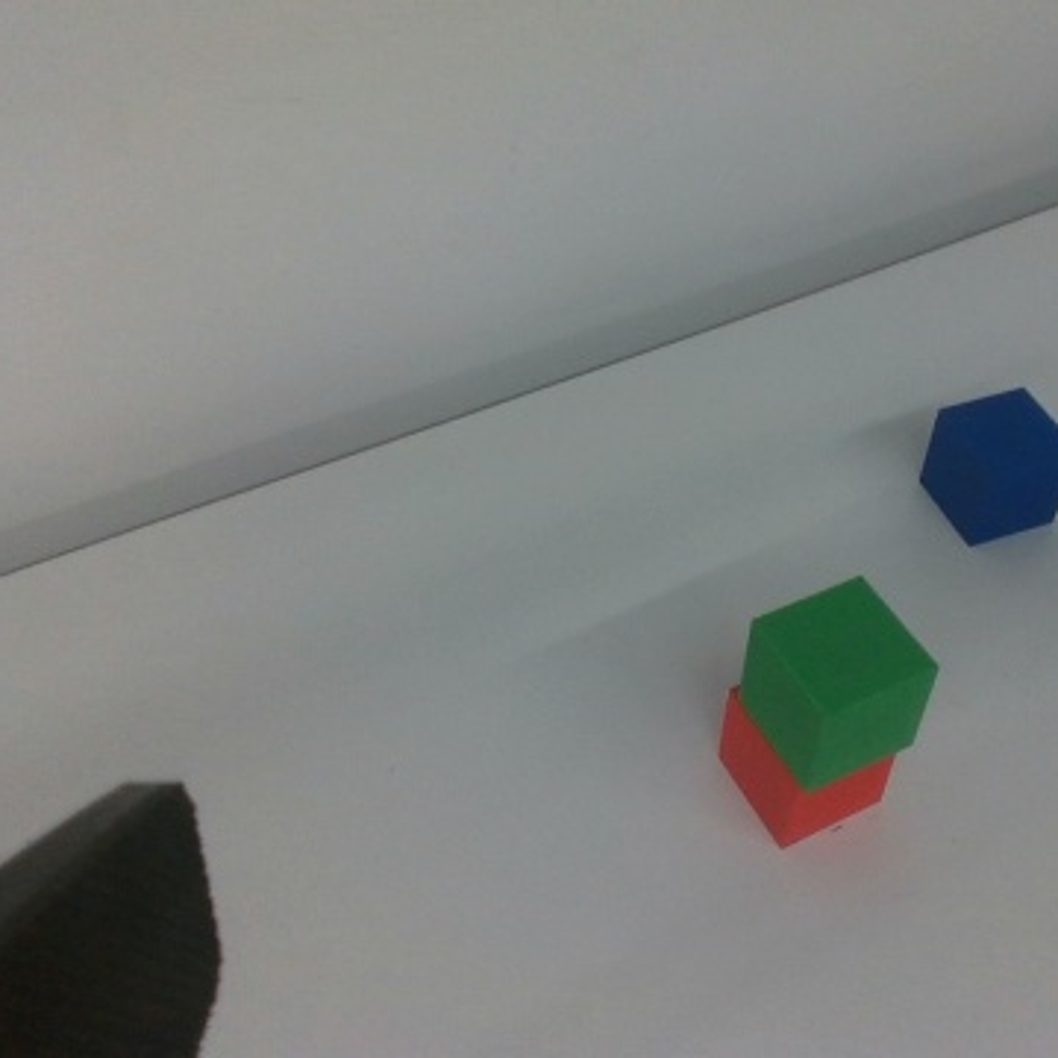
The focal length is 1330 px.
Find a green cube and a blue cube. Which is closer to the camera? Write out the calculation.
Green cube: pixel (836, 671), depth ≈ 46.9 cm
Blue cube: pixel (1000, 456), depth ≈ 62.8 cm
Compare the depths: 46.9 < 62.8
Answer: green cube
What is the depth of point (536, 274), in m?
0.715
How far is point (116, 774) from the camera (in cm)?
53.2
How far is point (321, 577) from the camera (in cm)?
60.9
